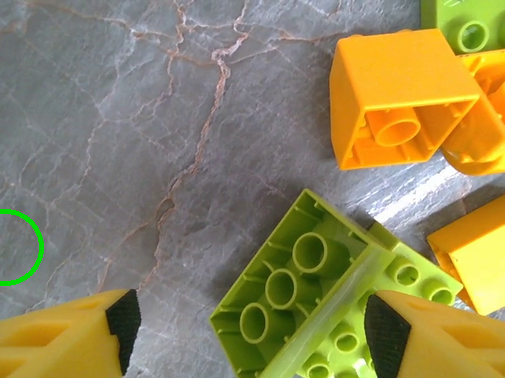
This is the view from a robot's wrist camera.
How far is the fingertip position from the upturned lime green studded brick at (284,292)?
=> 1.7 cm
